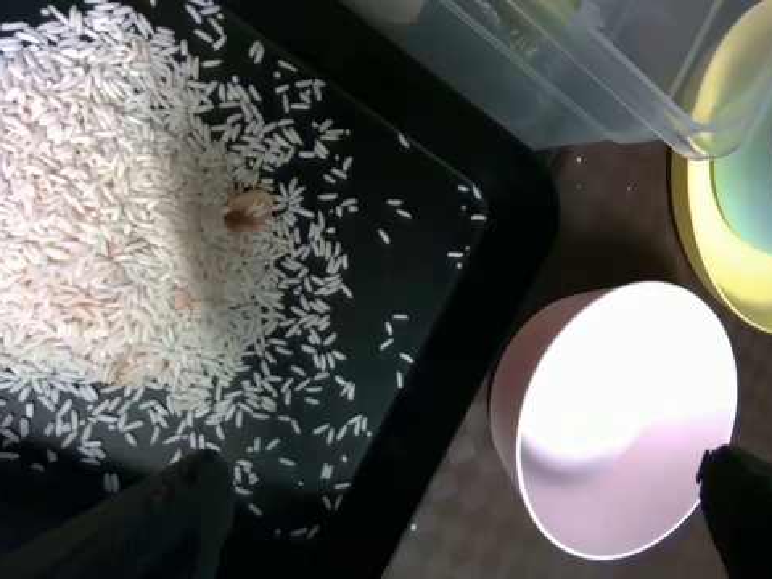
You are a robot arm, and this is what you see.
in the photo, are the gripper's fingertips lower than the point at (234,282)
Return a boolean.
true

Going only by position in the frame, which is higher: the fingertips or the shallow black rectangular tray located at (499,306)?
the shallow black rectangular tray located at (499,306)

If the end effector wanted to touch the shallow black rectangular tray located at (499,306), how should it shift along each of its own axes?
right: 1.5cm, down: 2.6cm and forward: 11.4cm

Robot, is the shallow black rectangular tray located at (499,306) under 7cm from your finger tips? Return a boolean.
false

